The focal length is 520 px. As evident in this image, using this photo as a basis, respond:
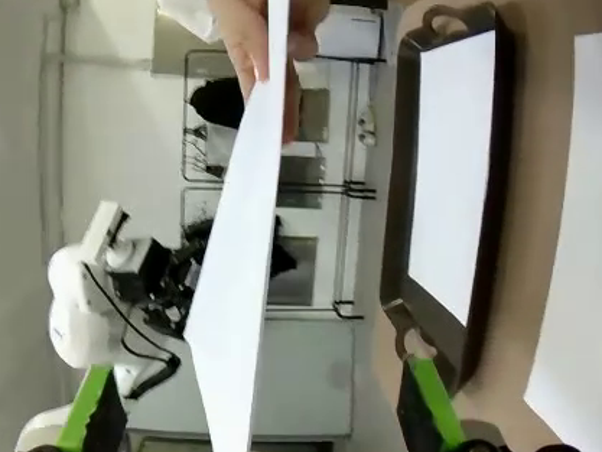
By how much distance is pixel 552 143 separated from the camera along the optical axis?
38.1cm

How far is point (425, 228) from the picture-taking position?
25.65 inches

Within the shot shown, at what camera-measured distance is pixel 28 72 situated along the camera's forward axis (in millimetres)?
3617

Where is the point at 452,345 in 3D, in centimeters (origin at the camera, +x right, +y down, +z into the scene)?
(17.0, 13.3, 55.4)

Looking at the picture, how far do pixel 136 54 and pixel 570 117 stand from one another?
4.57m

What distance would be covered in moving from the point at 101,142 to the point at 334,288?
2.69m

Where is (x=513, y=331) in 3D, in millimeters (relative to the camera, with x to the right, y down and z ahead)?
(190, 94, 434)

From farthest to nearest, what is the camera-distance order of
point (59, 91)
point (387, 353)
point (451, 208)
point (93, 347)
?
point (59, 91) > point (387, 353) > point (93, 347) > point (451, 208)

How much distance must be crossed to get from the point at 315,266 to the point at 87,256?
15.318ft

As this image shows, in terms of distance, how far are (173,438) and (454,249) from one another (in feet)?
18.11

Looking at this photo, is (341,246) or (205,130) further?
(341,246)

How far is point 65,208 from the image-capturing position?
459.2cm

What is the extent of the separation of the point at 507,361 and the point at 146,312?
1.372 ft

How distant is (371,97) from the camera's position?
4.75 metres

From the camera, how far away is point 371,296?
4552 millimetres

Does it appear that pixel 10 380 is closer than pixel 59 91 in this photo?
Yes

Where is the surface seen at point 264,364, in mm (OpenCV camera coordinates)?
(-353, 1413, 5186)

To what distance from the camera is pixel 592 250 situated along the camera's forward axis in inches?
12.88

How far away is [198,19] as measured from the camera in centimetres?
197.9

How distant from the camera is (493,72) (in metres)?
0.47

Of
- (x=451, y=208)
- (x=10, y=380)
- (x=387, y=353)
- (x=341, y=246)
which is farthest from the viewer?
(x=341, y=246)

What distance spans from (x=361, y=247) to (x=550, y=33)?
15.422 ft

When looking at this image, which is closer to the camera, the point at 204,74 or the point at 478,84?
the point at 478,84
